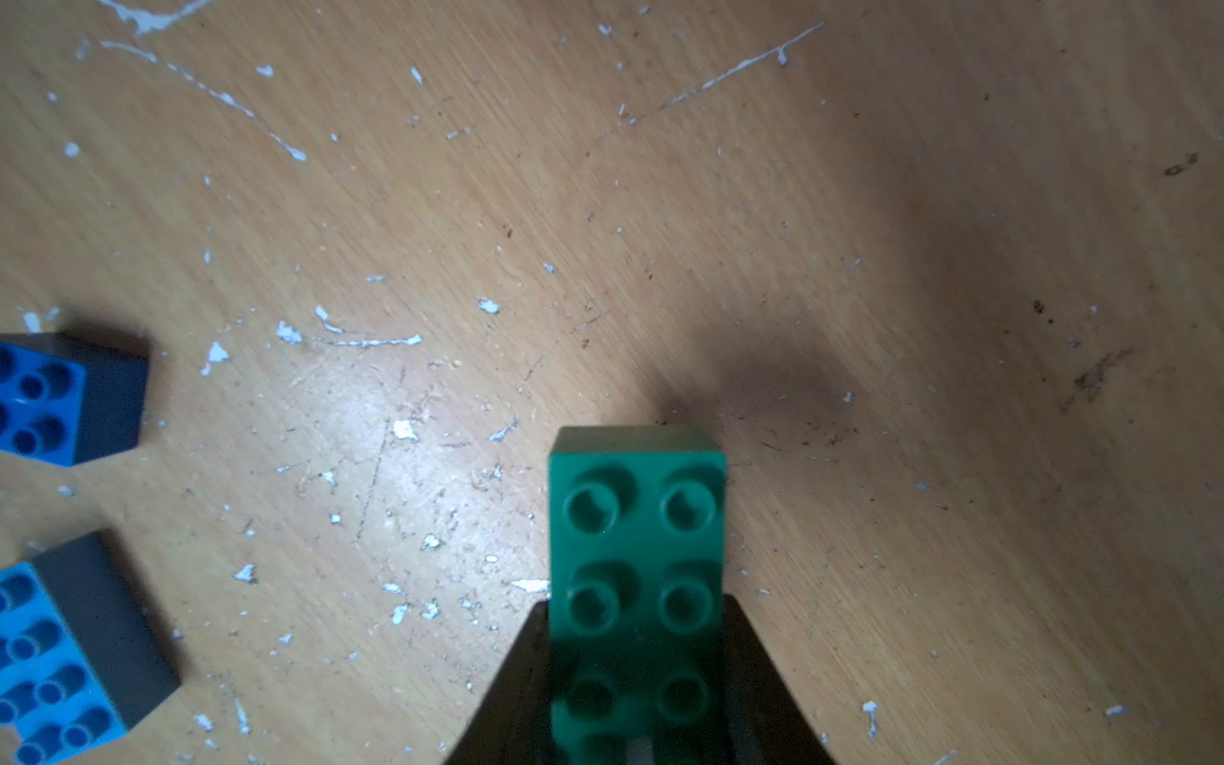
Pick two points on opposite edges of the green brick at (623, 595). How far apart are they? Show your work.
Real size ≈ 3.1 cm
Edges: (553, 595), (720, 595)
Size in pixels = 720 - 553 = 167 px
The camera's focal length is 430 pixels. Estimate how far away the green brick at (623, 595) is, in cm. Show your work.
Depth = focal length · real size / size in pixels = 430 · 3.1 / 167 = 8.0 cm
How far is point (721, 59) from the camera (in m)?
0.15
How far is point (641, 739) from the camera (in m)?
0.08
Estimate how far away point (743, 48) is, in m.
0.14
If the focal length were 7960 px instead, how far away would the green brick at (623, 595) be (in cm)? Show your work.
Depth = focal length · real size / size in pixels = 7960 · 3.1 / 167 = 147.8 cm
